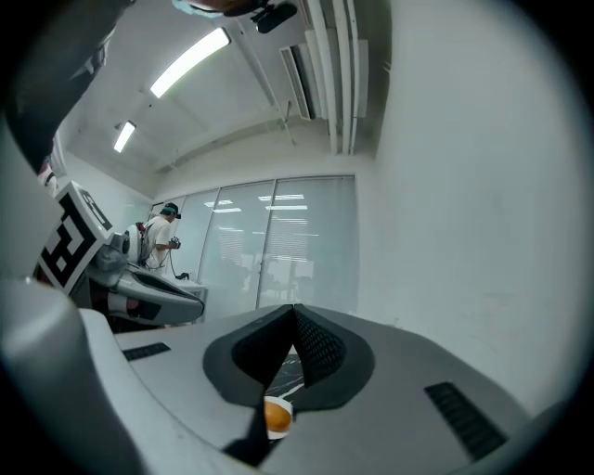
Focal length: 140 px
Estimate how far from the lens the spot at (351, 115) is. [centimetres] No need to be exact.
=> 121cm
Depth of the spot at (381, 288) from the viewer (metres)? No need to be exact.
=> 1.22m
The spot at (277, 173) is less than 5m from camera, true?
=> yes
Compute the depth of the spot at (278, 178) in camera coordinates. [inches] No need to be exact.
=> 75in
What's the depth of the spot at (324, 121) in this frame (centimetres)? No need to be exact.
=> 203cm
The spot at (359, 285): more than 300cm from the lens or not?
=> no
